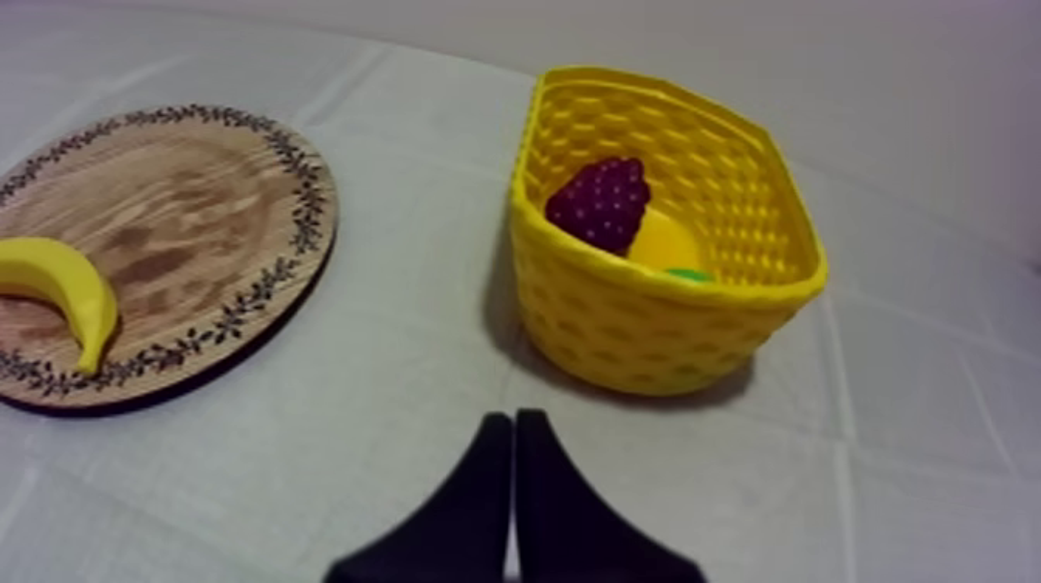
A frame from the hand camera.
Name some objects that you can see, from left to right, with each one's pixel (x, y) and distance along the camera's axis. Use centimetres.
- yellow banana: [48, 270], 26.4 cm
- round wooden board: [206, 224], 35.6 cm
- purple grape bunch: [603, 206], 38.4 cm
- yellow basket: [608, 321], 28.8 cm
- yellow toy fruit: [662, 242], 44.0 cm

